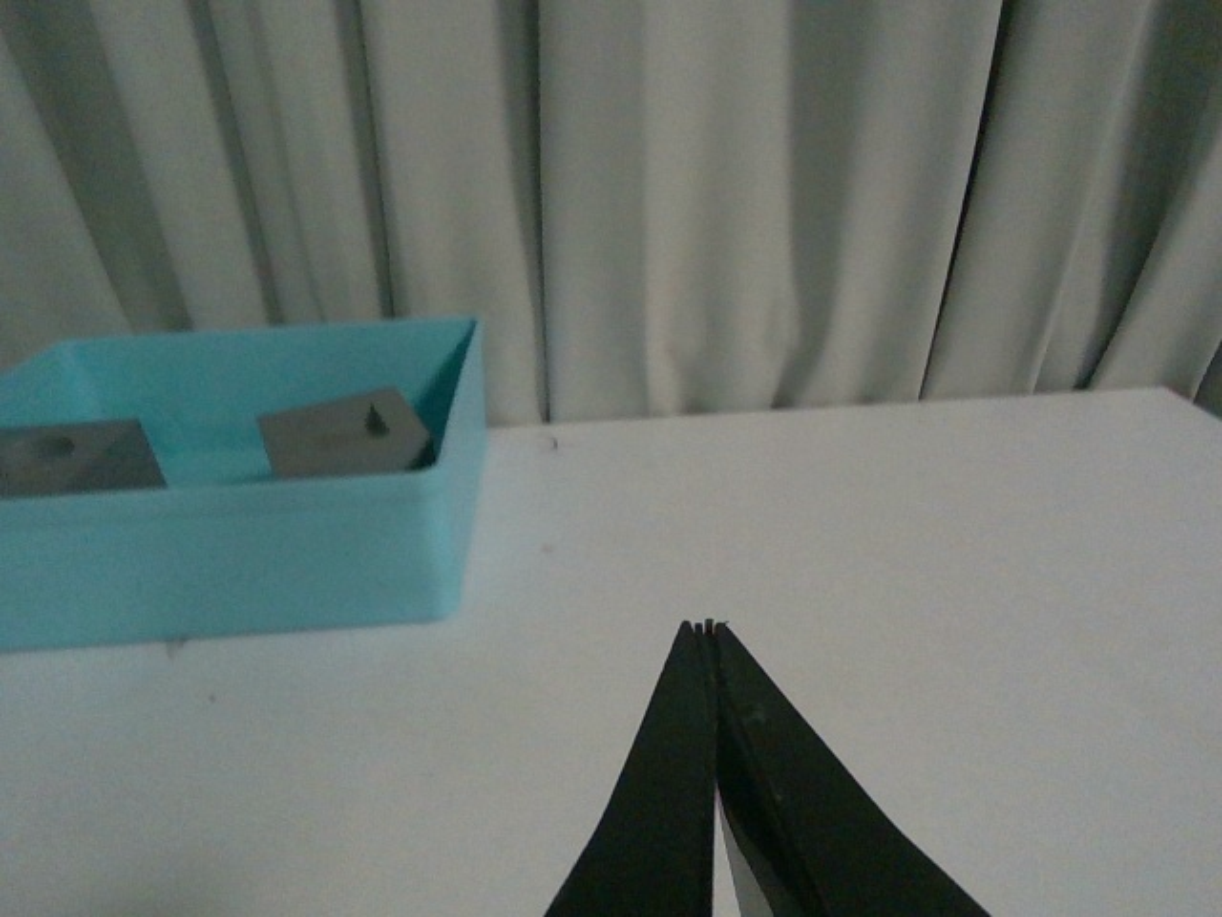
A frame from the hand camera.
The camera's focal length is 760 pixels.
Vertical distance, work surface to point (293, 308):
112 millimeters
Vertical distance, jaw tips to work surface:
228 millimeters
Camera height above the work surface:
300 millimeters
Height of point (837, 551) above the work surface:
0 millimeters
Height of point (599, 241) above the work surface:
153 millimeters
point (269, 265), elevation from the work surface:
142 millimeters
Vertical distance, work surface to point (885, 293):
100 millimeters
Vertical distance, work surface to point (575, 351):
63 millimeters
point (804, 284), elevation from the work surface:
105 millimeters
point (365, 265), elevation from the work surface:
142 millimeters
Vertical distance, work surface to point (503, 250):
145 millimeters
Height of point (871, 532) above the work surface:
0 millimeters
